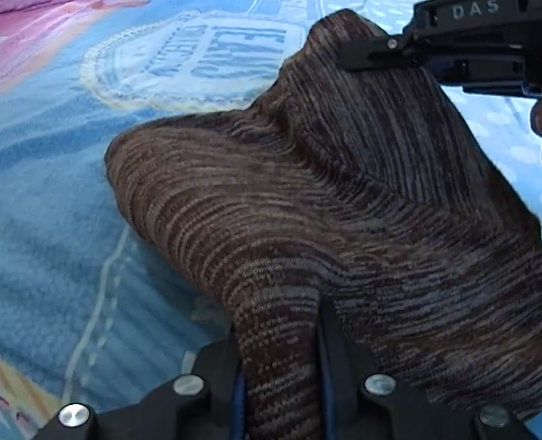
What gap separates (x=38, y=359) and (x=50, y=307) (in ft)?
0.099

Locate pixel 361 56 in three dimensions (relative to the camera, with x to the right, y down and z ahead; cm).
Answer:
(4.9, -9.0, 18.9)

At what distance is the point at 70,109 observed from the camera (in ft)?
1.024

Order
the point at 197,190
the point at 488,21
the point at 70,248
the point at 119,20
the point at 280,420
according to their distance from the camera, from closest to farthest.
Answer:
the point at 280,420
the point at 488,21
the point at 197,190
the point at 70,248
the point at 119,20

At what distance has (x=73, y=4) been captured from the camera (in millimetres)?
622

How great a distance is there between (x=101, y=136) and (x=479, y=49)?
0.271 m

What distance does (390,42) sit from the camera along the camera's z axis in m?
0.168

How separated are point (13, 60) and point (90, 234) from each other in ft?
1.345

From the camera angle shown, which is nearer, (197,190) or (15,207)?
(197,190)

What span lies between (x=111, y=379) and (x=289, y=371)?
0.331ft

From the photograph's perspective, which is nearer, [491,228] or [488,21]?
[488,21]

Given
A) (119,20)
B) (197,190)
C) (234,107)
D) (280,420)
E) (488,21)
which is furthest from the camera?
(119,20)

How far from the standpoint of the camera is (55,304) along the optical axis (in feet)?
0.558

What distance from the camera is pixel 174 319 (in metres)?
0.173

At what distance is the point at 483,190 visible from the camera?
0.611 ft

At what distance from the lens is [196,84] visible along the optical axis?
0.362m

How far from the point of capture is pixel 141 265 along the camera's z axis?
0.194 m

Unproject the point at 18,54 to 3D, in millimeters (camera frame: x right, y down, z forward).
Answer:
(-377, -245, 431)

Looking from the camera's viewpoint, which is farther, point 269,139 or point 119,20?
point 119,20

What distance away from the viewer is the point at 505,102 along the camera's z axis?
0.402 metres

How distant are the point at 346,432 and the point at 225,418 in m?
0.025

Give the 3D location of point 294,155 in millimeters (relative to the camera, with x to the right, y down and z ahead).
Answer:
(12, -34, 199)

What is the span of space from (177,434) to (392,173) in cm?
16.5
